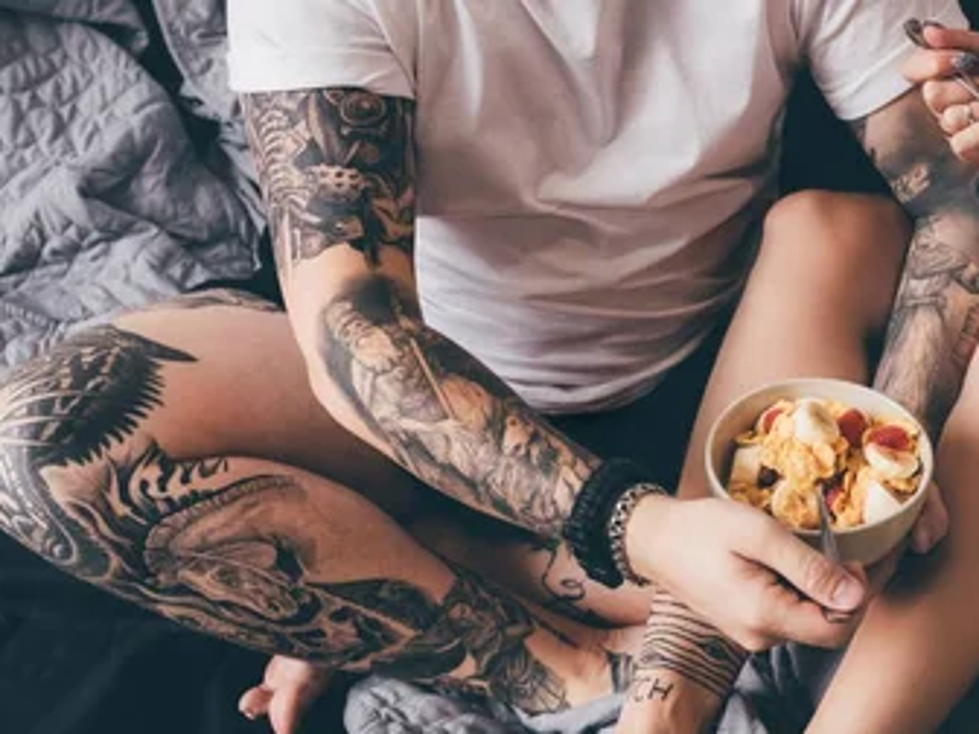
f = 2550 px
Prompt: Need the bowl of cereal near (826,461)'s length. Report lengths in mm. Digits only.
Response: 139

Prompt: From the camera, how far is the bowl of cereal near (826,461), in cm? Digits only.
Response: 155.3

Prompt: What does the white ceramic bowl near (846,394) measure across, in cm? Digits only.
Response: 13.4

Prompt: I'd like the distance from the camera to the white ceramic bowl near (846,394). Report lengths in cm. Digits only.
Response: 159.8

